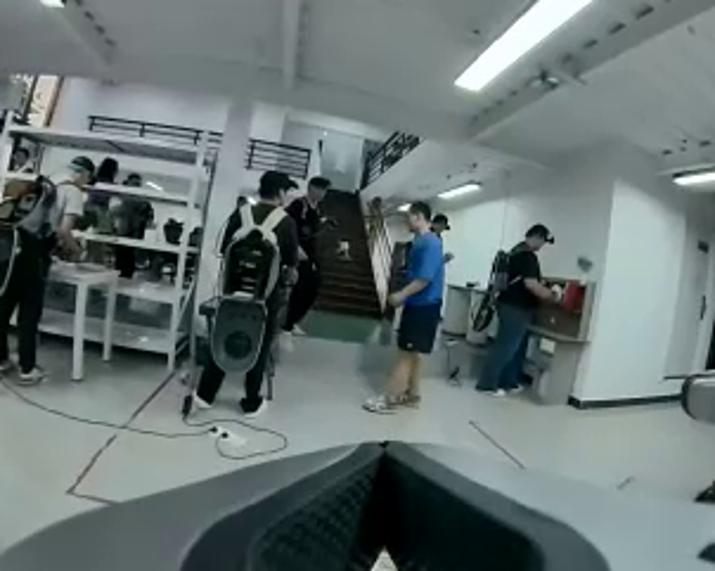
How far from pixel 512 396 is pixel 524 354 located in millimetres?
502

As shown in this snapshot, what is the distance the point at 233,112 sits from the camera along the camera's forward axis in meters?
3.23

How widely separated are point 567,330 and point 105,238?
4.39m

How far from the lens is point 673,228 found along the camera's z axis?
3293 millimetres

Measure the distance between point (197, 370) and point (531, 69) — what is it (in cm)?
377.0

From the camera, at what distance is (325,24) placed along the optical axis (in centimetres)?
236.4

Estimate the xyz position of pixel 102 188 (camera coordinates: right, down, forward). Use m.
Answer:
(-2.093, -0.779, 2.540)

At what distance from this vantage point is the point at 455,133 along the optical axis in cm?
363.3

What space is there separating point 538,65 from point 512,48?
915mm

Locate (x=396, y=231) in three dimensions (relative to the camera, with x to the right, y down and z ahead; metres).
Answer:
(0.641, -0.902, 5.800)

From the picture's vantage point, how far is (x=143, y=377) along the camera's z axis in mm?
2499

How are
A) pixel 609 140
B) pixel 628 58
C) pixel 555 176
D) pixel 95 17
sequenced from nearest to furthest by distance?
pixel 628 58, pixel 95 17, pixel 609 140, pixel 555 176

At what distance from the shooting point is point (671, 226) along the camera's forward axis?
327.7 centimetres

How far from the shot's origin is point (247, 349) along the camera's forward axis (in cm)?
217.9

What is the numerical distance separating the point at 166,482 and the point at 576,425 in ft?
10.22

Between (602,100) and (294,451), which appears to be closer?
(294,451)

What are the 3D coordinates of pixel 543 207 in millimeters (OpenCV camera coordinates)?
(2250, -945, 3936)

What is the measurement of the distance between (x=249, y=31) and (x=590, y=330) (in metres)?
4.22

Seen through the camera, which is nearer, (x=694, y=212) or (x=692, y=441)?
(x=692, y=441)

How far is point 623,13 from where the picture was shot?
4.921 feet

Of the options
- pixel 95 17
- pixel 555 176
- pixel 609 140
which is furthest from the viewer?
pixel 555 176

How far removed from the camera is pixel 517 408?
3069mm
